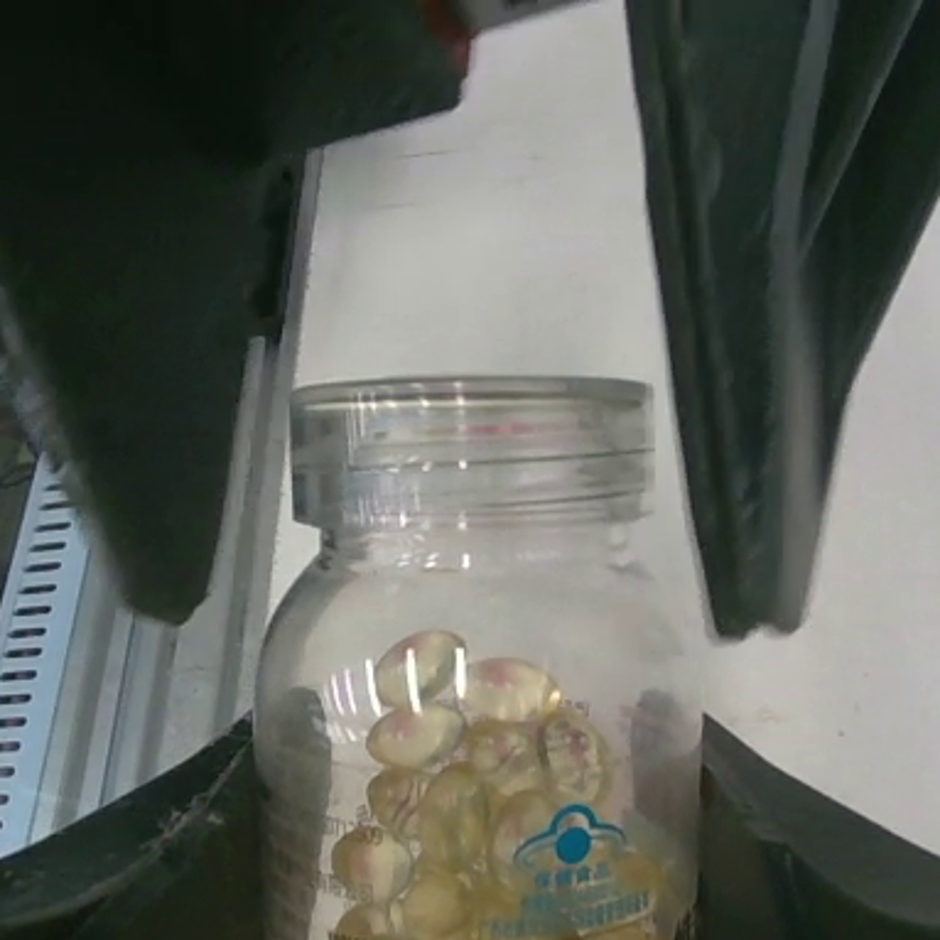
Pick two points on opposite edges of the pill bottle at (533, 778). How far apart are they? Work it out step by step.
True size: about 4.6 cm
Opposite edges: (263, 778), (698, 778)
Size in pixels = 698 - 263 = 435 px
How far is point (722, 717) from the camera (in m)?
0.365
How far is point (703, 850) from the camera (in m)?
0.108
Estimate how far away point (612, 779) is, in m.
0.091
